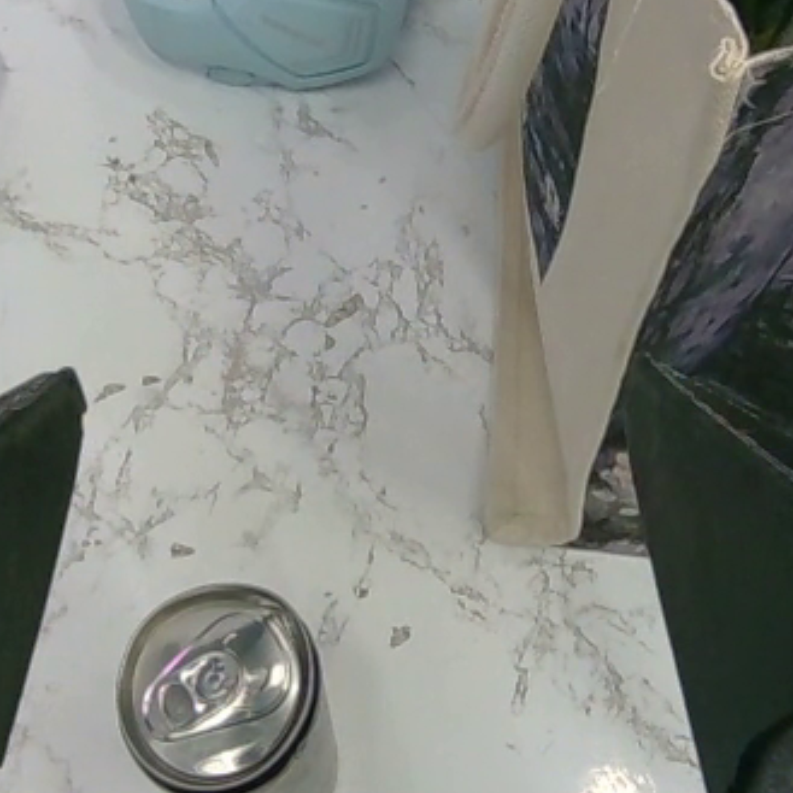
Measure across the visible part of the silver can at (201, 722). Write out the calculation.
Physical size: about 5.4 cm
Edge pixels: (124, 737), (323, 700)
Size in pixels = sqrt((323 - 124)^2 + (737 - 700)^2) = 202 px
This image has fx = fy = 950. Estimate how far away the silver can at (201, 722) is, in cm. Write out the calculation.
Distance = focal length * physical size / size in pixels = 950 * 5.4 / 202 = 25.4 cm
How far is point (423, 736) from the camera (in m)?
0.382
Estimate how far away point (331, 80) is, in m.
0.578
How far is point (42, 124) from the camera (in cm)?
57.3
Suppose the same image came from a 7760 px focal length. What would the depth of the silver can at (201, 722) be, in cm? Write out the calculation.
Distance = focal length * physical size / size in pixels = 7760 * 5.4 / 202 = 207.4 cm
